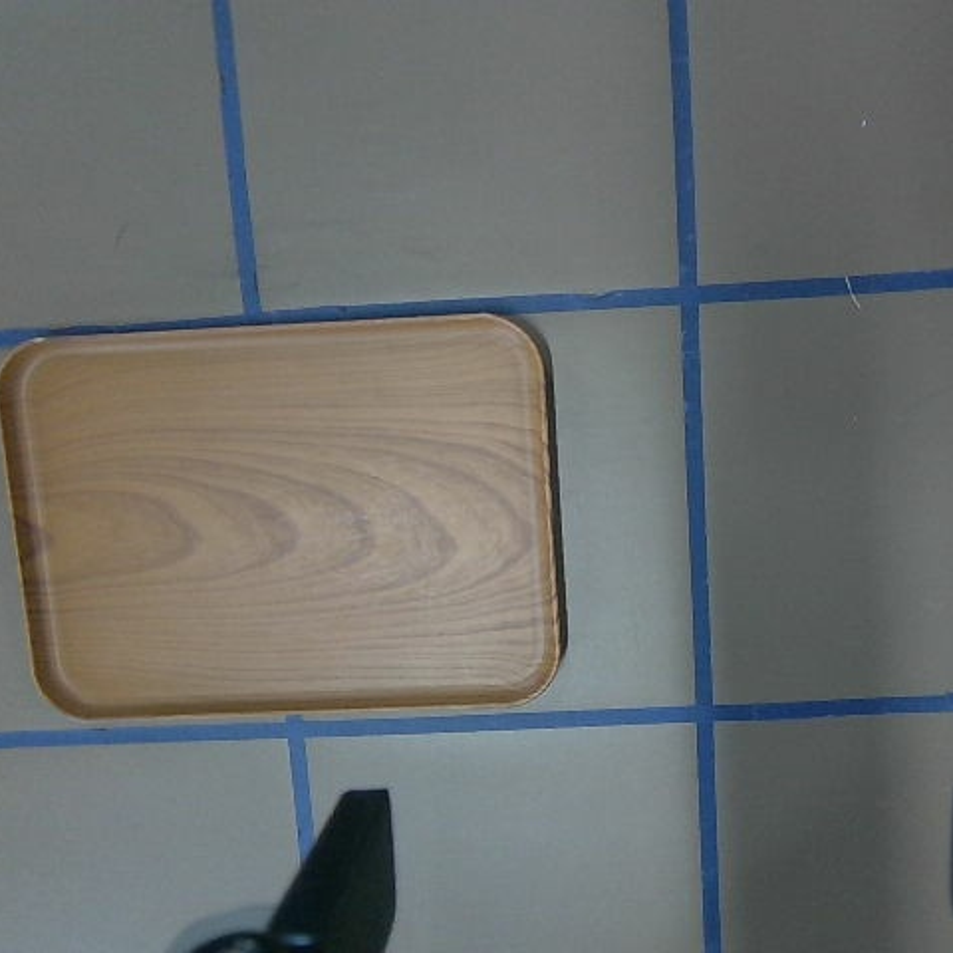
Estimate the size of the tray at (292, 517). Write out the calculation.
Physical size: about 31.2 cm
Opposite edges: (17, 532), (552, 507)
Size in pixels = sqrt((552 - 17)^2 + (532 - 507)^2) = 536 px
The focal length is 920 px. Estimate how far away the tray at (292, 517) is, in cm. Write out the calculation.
Distance = focal length * physical size / size in pixels = 920 * 31.2 / 536 = 53.6 cm
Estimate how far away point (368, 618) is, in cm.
53.6
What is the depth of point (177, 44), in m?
0.498
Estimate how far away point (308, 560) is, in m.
0.533
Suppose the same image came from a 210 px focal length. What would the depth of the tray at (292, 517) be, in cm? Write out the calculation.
Distance = focal length * physical size / size in pixels = 210 * 31.2 / 536 = 12.2 cm
